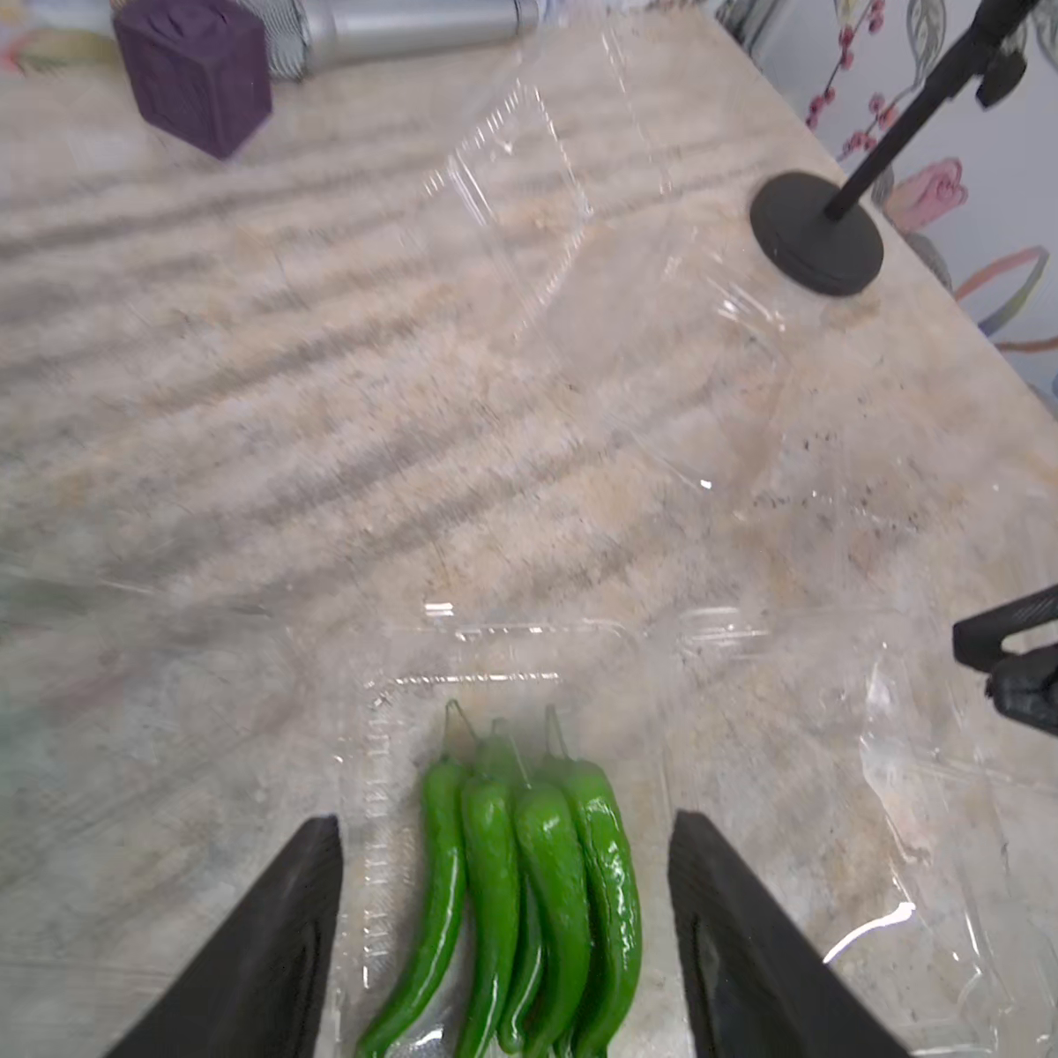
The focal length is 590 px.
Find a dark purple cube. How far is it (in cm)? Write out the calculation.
Pixel: (192, 46)
Edge pixels: (131, 83), (267, 70)
Apparent span = √((267 - 131)² + (83 - 70)²) = 137 px
Actual span ≈ 7.4 cm
Depth = focal length · actual span / apparent span = 590 · 7.4 / 137 = 31.9 cm
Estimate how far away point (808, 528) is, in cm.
36.6
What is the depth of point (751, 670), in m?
0.318
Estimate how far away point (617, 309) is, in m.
0.395
